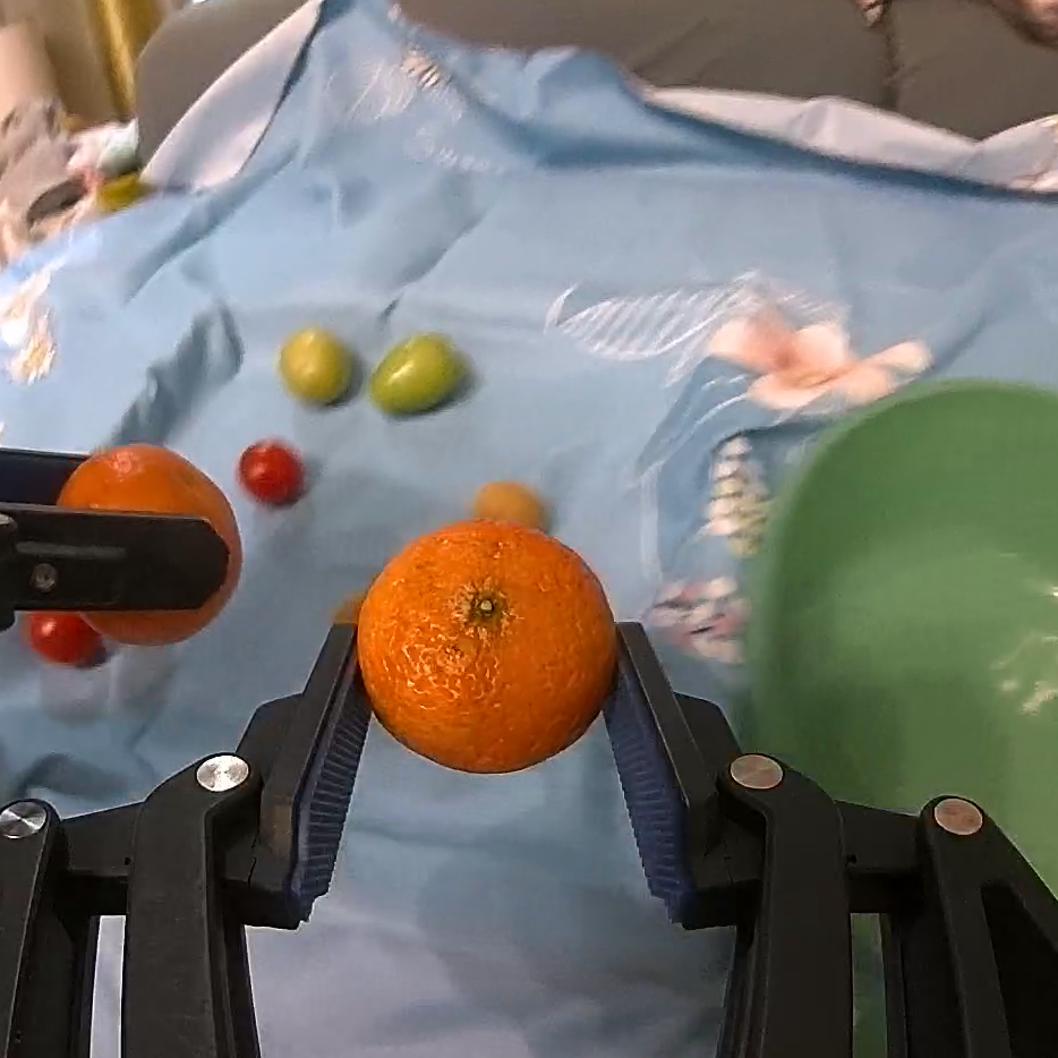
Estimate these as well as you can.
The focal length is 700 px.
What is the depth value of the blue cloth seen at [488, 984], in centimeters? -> About 13.2 centimeters
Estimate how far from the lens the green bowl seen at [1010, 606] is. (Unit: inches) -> About 7.7 inches
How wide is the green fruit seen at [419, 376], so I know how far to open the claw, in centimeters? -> About 4.3 centimeters
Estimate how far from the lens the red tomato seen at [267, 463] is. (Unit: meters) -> About 0.286 meters
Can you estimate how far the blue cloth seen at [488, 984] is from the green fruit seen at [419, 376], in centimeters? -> About 24.8 centimeters
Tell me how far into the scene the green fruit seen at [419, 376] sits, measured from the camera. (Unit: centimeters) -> About 31.6 centimeters
